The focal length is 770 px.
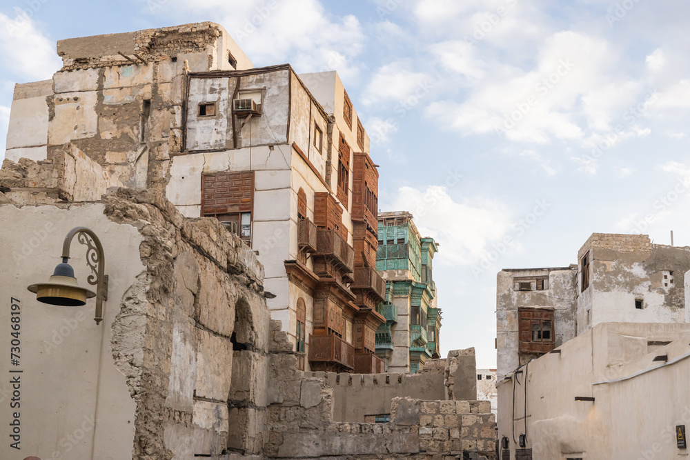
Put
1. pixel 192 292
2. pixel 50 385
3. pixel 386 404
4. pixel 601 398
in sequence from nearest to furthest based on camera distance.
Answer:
pixel 50 385, pixel 192 292, pixel 601 398, pixel 386 404

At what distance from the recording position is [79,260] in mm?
7992

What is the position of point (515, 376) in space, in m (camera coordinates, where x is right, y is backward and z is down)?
(4.21, -19.00, 3.61)

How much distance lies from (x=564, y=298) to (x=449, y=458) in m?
21.8

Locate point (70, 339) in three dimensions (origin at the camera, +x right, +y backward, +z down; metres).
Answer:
(-2.79, -7.85, 1.12)

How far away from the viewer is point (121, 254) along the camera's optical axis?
8.03 m

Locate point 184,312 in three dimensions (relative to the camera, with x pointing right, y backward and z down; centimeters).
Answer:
(-186, -892, 96)

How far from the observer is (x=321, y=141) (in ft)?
86.0

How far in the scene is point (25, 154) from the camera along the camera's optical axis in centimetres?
2508

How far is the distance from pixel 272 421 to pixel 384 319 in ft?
63.5

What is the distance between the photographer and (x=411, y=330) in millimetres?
37125

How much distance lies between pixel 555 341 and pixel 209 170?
17.7 metres

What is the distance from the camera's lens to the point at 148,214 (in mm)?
8391

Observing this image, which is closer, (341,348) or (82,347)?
(82,347)

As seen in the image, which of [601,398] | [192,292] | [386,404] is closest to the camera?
[192,292]

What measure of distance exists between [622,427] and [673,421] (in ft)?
6.27

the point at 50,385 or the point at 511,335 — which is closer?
the point at 50,385

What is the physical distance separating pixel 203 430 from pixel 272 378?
2.61 meters

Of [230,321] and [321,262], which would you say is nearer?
[230,321]

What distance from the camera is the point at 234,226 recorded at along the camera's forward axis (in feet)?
73.9

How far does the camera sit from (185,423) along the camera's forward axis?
894 cm

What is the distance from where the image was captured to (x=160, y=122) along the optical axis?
23734mm

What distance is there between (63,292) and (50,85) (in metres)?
20.6
